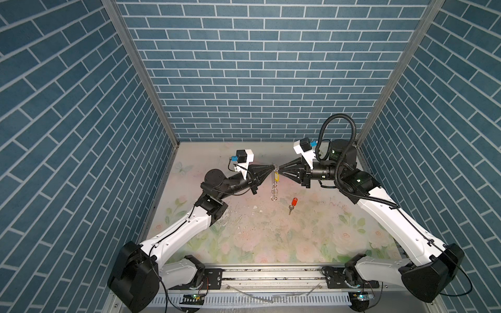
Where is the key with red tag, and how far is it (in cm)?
(294, 201), 96.6 cm
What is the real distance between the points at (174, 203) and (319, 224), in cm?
71.4
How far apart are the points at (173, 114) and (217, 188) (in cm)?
76.4
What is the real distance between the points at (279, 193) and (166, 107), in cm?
78.9
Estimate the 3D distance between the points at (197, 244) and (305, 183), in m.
0.566
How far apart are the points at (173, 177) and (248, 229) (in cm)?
51.6
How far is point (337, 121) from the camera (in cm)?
115.5
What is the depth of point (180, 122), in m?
1.147
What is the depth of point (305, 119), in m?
1.127
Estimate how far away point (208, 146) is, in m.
1.222
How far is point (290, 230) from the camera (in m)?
0.881
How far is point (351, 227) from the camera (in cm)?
89.5
